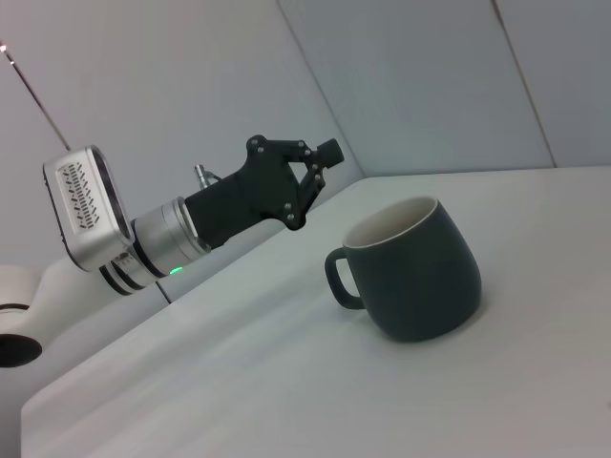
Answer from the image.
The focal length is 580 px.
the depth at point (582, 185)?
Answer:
Approximately 55.2cm
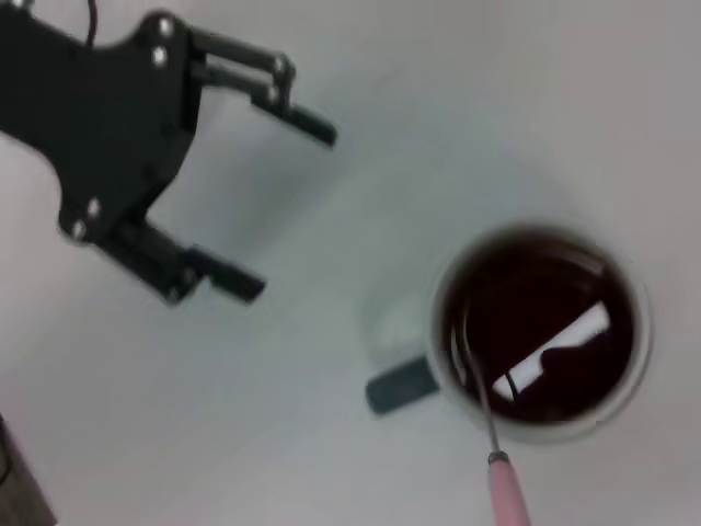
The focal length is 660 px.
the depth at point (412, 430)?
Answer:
Approximately 33.0cm
